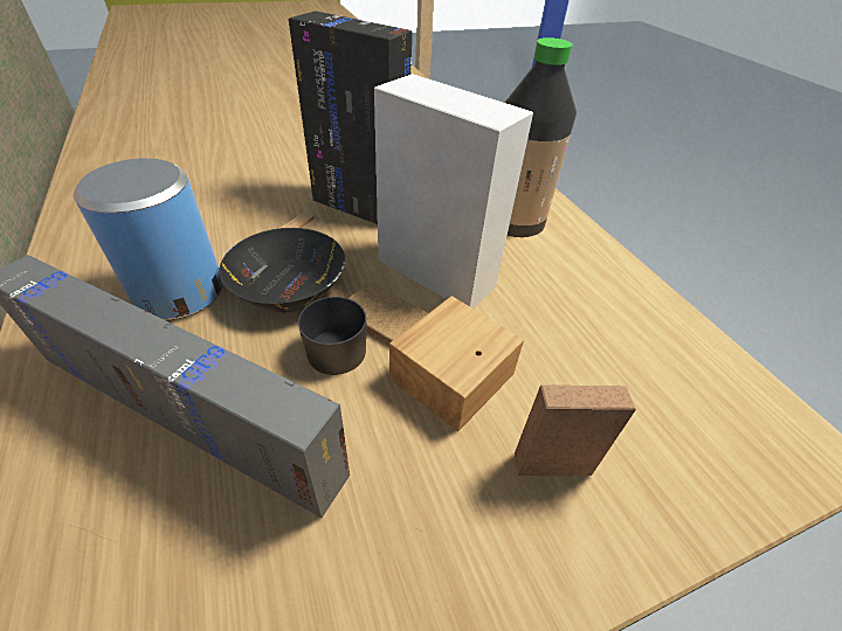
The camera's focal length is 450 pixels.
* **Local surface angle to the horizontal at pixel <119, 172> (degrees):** 0 deg
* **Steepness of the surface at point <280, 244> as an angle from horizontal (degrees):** 55 deg
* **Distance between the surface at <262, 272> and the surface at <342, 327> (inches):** 4.1 inches
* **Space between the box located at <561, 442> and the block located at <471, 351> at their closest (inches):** 1.5 inches
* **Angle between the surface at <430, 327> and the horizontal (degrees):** 0 deg
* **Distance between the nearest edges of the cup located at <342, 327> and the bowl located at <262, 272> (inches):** 0.5 inches
